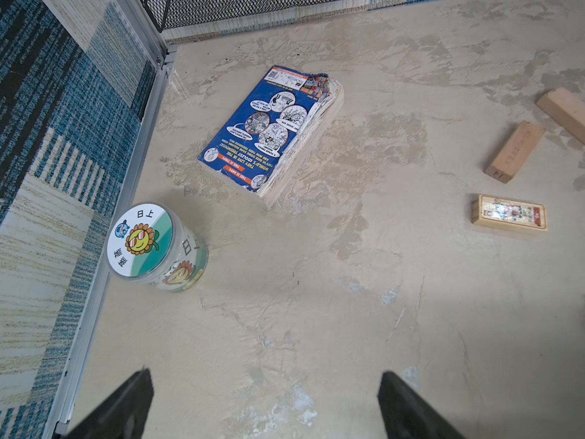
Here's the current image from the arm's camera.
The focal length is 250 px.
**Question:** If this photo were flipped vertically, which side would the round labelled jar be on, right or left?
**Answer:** Left

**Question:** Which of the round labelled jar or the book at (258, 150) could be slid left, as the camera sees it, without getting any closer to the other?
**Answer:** The round labelled jar

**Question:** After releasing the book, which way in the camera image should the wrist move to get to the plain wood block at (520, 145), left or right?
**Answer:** Right

